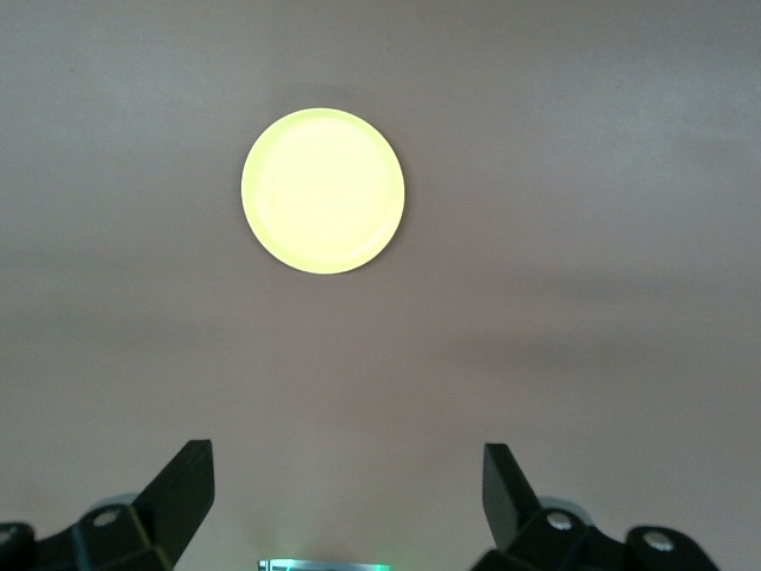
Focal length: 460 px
To reach the yellow plate near (324, 183), how far do I go left or right, up or down, forward or back, in centimeters? Return JSON. Use signs: + is right and up and forward.
Answer:
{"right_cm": -5.4, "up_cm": 13.6, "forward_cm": 38.8}
